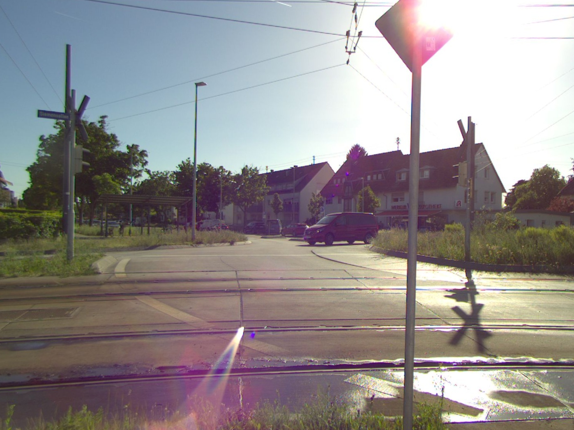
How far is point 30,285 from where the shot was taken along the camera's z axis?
8316 mm

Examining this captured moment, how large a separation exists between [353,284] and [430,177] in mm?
42361

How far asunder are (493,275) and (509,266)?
175 centimetres

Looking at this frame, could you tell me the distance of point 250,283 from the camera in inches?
339

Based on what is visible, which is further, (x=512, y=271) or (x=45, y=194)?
(x=45, y=194)

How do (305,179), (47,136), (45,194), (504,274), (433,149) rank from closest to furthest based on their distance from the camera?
(504,274)
(47,136)
(433,149)
(45,194)
(305,179)

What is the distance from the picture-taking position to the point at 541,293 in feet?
25.1

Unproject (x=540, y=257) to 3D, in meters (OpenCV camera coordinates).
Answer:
(7.32, 1.18, 11.16)

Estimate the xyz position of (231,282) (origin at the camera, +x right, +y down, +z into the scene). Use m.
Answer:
(-1.15, 1.37, 8.64)

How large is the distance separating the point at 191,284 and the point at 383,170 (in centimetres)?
5005

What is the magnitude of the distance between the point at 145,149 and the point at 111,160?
382cm

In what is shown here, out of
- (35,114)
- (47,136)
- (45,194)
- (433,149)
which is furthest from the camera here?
(45,194)

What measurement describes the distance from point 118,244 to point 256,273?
37.5ft

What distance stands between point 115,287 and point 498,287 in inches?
307

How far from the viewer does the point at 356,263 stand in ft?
39.6

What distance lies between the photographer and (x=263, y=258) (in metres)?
13.0

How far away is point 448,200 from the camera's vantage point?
44650 mm

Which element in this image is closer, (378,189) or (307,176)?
(378,189)

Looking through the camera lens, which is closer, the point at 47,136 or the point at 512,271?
the point at 512,271

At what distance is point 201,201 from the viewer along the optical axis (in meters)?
78.3

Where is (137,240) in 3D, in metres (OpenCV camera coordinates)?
(-7.18, 1.17, 20.16)

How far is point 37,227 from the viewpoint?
72.8ft

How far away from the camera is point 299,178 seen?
74.0m
